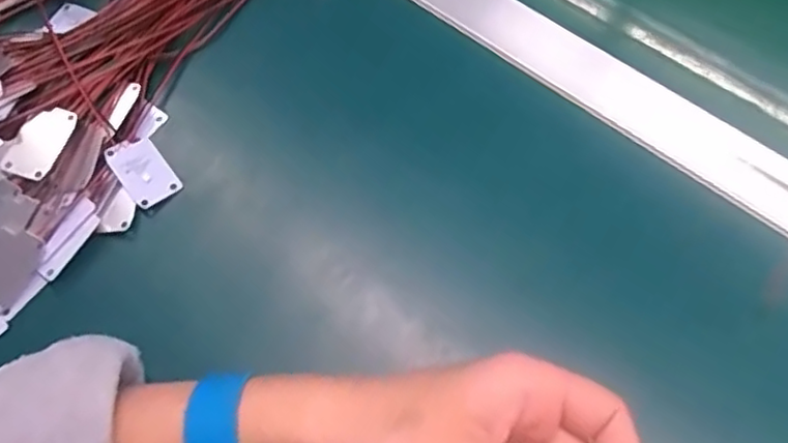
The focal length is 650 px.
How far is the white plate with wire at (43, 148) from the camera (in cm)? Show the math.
Opposite edges: (60, 107), (17, 176)
Physical span ≈ 4.2 cm
Span in the image = √((60 - 17)² + (176 - 107)²) = 81 px
Distance = focal length · physical span / span in the image = 650 · 4.2 / 81 = 33.7 cm
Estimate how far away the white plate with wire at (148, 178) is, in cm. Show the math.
Opposite edges: (121, 143), (163, 201)
Physical span ≈ 3.8 cm
Span in the image = √((163 - 121)² + (201 - 143)²) = 72 px
Distance = focal length · physical span / span in the image = 650 · 3.8 / 72 = 34.3 cm
